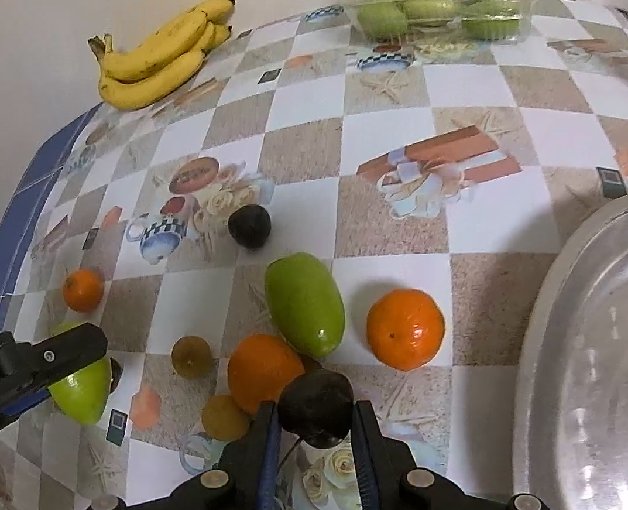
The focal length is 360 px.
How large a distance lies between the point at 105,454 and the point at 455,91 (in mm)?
376

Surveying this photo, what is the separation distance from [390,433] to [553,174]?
0.595 feet

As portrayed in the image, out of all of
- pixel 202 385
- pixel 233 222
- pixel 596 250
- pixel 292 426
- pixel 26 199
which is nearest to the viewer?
pixel 292 426

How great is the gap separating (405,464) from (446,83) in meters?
0.270

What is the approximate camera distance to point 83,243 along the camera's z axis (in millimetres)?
323

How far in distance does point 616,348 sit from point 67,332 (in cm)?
26.5

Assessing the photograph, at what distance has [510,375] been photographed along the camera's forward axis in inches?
5.75

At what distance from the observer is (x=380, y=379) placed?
0.549ft

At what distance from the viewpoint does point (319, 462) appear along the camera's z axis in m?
0.155

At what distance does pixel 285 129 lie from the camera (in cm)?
27.9

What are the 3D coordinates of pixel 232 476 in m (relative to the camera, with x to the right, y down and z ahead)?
(-0.019, 0.051, 0.071)

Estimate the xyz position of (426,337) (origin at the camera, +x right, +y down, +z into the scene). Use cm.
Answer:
(4.8, 3.4, 14.4)

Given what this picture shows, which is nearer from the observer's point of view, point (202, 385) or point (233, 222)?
point (202, 385)

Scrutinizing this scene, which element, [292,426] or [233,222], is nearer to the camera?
[292,426]

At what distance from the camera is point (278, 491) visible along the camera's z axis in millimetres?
154

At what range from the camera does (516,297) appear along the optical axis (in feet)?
0.533

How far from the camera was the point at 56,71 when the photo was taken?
0.465 metres

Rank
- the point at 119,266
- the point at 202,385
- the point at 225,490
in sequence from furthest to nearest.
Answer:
1. the point at 119,266
2. the point at 202,385
3. the point at 225,490

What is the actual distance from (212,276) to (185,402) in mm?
85

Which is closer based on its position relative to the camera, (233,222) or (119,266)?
(233,222)

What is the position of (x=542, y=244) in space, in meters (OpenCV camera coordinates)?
(0.125, -0.011, 0.169)

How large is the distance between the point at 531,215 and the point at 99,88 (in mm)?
539

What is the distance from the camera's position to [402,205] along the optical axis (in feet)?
0.687
